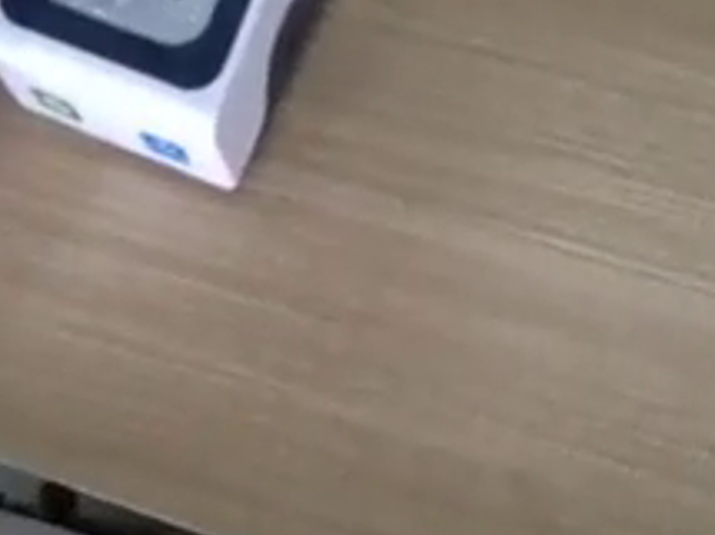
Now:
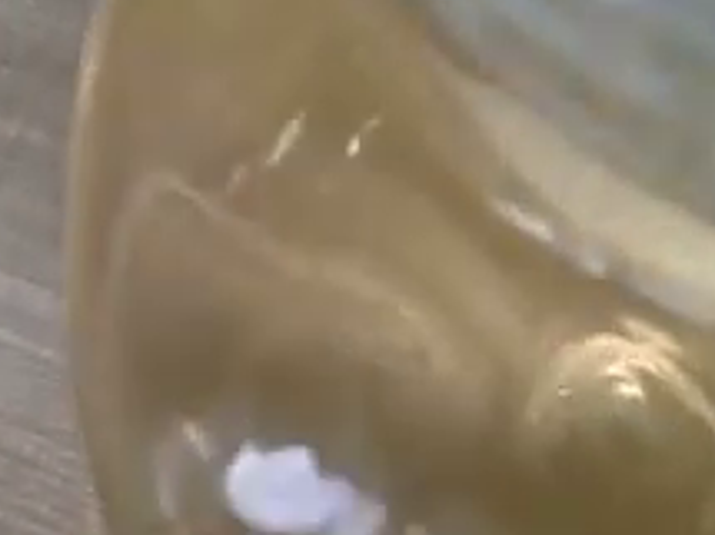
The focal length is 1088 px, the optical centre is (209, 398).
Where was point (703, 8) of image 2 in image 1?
out of view
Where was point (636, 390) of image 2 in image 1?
out of view
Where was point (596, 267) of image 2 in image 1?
out of view
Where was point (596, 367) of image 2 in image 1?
out of view
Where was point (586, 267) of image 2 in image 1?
out of view
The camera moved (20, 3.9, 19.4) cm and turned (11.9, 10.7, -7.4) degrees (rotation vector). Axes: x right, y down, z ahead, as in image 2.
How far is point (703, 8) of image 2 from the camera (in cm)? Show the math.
In image 1: out of view, so can't triangulate
Estimated depth ≈ 20.2 cm
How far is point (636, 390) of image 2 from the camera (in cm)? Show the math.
In image 1: out of view, so can't triangulate
Estimated depth ≈ 18.1 cm
